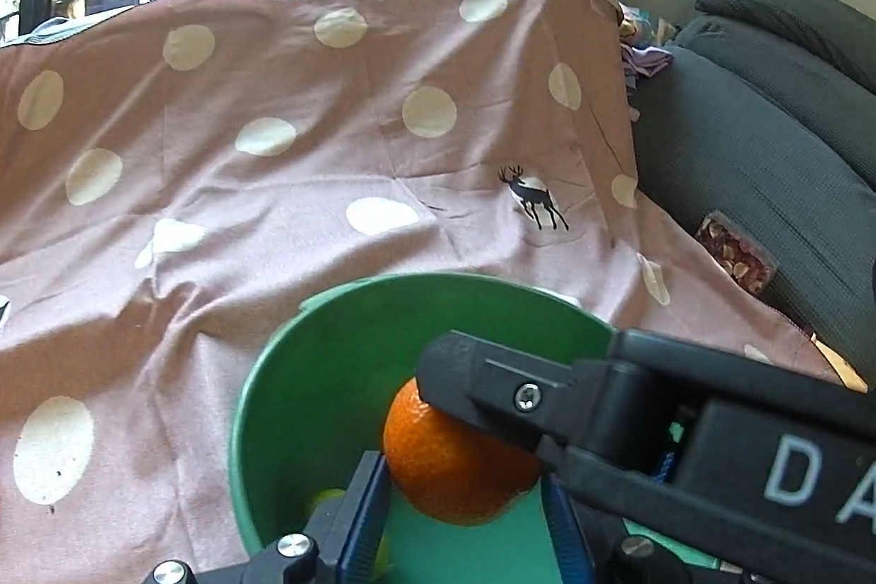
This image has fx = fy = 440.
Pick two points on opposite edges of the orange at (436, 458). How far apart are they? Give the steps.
True size ≈ 3.8 cm
Edge pixels: (384, 425), (510, 506)
Size in the image = sqrt((510 - 384)^2 + (506 - 425)^2) = 150 px
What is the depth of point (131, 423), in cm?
18.3
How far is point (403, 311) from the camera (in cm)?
21.9
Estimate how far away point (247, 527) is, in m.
0.11
